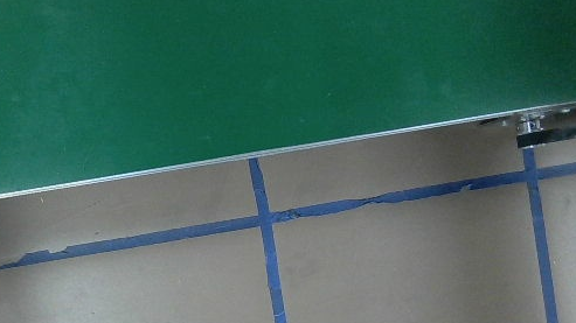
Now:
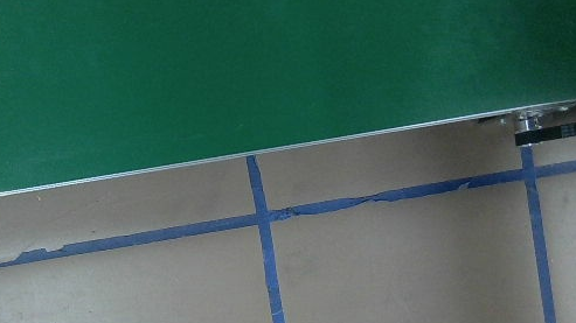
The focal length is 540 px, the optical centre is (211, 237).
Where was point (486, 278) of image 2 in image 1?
[488, 279]
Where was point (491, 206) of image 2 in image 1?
[493, 208]
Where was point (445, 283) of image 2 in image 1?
[447, 285]
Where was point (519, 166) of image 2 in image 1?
[521, 167]
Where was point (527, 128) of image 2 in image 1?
[529, 130]
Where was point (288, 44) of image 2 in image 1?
[290, 47]
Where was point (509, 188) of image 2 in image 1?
[512, 190]
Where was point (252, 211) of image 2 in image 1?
[255, 213]
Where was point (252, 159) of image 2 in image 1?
[254, 161]
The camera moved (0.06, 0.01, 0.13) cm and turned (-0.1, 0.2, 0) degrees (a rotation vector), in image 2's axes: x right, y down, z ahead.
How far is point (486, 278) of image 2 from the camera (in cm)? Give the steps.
In image 1: (488, 279)
Lens distortion: small
Without the rotation = (488, 279) rotated by (0.1, -0.2, 0) degrees = (486, 278)
Parallax in x = 486 - 486 = 0 px, too small to triangulate
Estimated depth ≈ 48.2 cm
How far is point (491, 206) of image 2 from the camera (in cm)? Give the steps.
In image 1: (493, 208)
Lens distortion: small
Without the rotation = (493, 208) rotated by (0.1, -0.2, 0) degrees = (491, 207)
Parallax in y = 207 - 206 = 1 px, too small to triangulate
Estimated depth ≈ 48.0 cm
